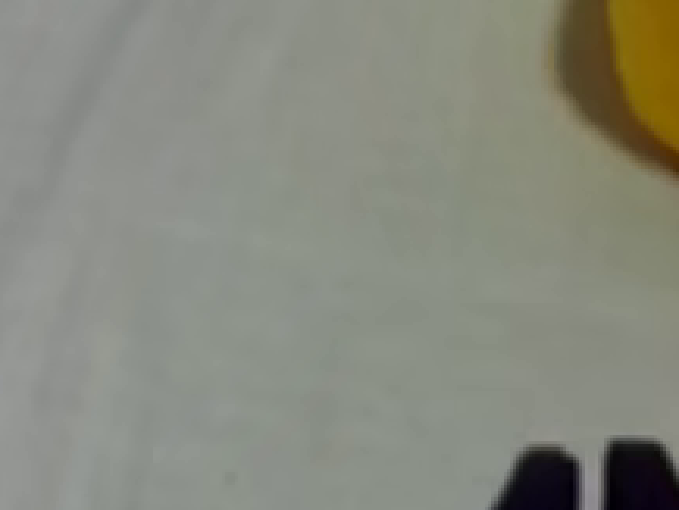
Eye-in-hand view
<question>Would you say the surface at (198, 420) or the surface at (511, 7) is farther from the camera?</question>
<answer>the surface at (511, 7)</answer>
<question>Would you say the surface at (614, 70) or the surface at (173, 305) is farther from the camera?</question>
<answer>the surface at (614, 70)</answer>
<question>What distance separates the surface at (226, 417) from the camera?</question>
<answer>around 303 mm</answer>
<question>Could you estimate how far the surface at (70, 261) is from the camera?</question>
<answer>around 331 mm</answer>
<question>So how far away from us is the surface at (195, 351) in this picture?</question>
<answer>around 315 mm</answer>
<question>Kindly provide the distance between the surface at (173, 305) and the surface at (70, 261).</question>
<answer>around 33 mm</answer>
